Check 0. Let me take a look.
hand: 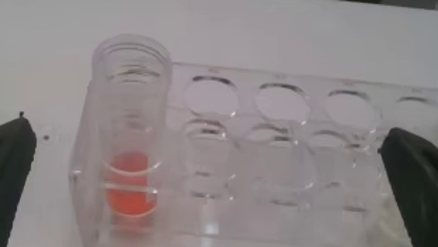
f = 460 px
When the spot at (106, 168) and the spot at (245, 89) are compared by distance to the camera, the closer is the spot at (106, 168).
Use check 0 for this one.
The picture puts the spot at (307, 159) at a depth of 24 centimeters.
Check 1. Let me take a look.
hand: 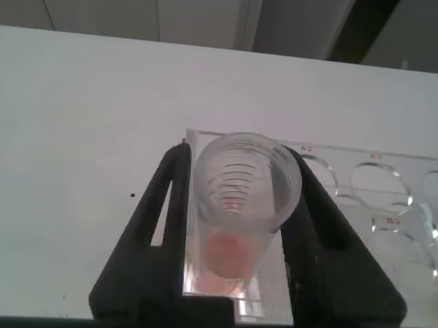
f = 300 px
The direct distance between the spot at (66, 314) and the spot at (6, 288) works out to 4 centimeters.
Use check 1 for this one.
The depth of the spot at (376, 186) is 16 centimeters.
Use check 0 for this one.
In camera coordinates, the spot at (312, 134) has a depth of 24 centimeters.
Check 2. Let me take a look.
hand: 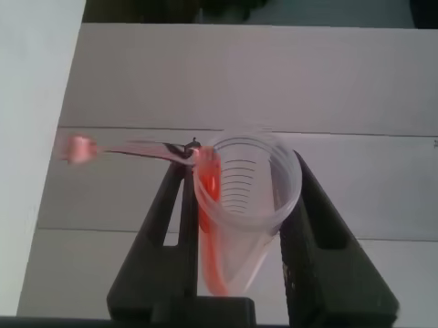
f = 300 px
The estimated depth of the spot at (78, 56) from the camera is 113 centimeters.
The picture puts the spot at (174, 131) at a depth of 117 centimeters.
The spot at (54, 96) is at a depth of 35 centimeters.
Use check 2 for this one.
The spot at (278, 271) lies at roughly 89 centimeters from the camera.
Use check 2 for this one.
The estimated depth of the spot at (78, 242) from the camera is 96 centimeters.
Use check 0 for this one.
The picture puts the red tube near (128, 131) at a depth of 22 centimeters.
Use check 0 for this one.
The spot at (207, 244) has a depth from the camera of 25 centimeters.
